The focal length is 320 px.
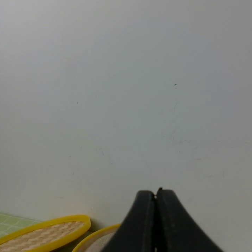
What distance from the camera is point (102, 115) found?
2.553ft

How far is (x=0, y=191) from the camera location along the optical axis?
104.4 cm

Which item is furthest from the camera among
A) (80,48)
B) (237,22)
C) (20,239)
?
(20,239)

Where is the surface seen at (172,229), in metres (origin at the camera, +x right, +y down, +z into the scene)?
(0.013, 0.028, 0.086)

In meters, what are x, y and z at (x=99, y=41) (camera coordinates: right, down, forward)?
(-0.060, -0.192, 0.733)

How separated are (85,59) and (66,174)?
1.054 ft

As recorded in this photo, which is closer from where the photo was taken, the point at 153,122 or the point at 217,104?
the point at 217,104

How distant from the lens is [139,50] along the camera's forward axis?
0.69 metres

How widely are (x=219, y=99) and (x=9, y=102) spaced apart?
0.59 meters

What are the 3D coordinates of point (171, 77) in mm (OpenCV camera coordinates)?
(97, -104, 665)

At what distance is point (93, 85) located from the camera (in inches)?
30.29

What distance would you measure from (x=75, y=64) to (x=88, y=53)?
48 millimetres

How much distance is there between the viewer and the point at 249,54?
579mm

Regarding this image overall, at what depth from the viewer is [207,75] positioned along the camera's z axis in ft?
2.06

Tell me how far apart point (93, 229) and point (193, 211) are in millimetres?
311

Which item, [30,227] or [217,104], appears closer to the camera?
[217,104]

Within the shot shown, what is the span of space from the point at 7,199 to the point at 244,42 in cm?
84.4

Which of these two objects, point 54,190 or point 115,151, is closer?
point 115,151

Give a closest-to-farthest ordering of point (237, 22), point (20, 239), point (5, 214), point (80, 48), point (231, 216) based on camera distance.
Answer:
point (237, 22) < point (231, 216) < point (80, 48) < point (20, 239) < point (5, 214)

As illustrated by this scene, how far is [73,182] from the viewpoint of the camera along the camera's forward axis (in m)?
0.88

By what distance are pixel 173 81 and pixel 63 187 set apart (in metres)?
0.45

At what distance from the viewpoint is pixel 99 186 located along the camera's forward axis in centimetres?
83.8

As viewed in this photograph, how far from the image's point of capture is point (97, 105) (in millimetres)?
777
